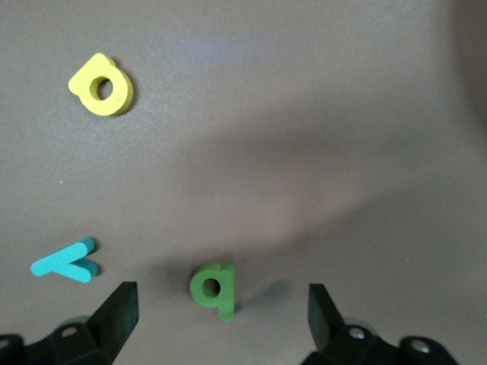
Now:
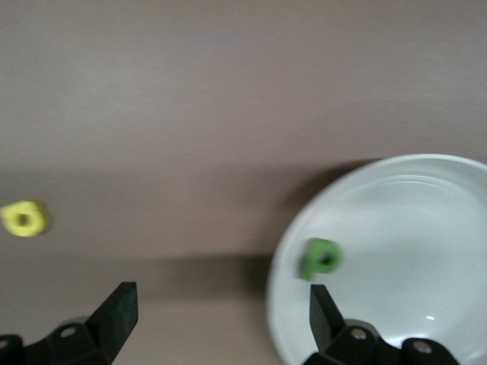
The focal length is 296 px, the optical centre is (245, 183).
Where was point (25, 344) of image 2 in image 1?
on the gripper
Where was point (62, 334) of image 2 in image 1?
on the gripper
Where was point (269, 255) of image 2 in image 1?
out of view
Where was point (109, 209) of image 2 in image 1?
[220, 27]
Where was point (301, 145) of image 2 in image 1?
out of view
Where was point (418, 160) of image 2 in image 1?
out of view
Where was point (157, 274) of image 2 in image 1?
[320, 103]
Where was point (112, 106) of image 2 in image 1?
out of view
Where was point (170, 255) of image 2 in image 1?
[330, 64]
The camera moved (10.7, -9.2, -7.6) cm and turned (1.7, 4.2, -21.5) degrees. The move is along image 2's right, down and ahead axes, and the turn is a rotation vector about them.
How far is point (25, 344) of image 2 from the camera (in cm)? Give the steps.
In image 1: it moves with the camera, so can't triangulate
Depth by eye ≈ 23.9 cm
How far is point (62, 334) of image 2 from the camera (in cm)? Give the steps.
In image 1: it moves with the camera, so can't triangulate
Depth by eye ≈ 10.2 cm
